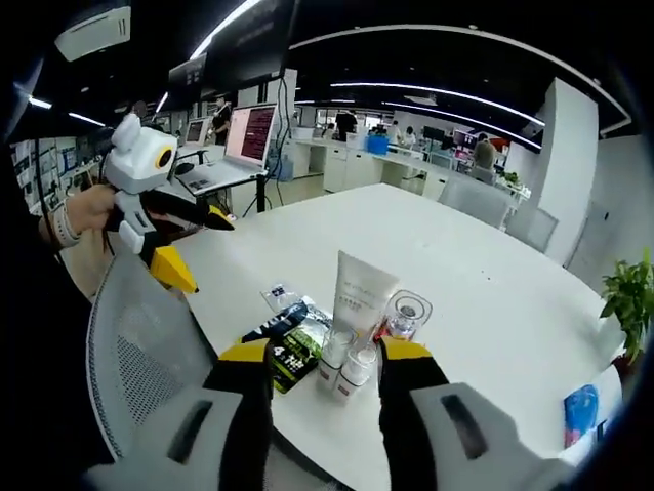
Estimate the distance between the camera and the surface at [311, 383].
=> 24.6 cm.
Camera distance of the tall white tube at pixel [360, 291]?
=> 18.9 cm.
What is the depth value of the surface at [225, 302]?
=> 35.2 cm.
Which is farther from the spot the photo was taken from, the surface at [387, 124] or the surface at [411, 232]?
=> The surface at [387, 124].
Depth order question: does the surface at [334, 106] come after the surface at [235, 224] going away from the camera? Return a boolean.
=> True
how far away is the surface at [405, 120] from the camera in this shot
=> 478.1 cm.
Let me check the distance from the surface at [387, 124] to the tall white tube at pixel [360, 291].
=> 591.0 cm.
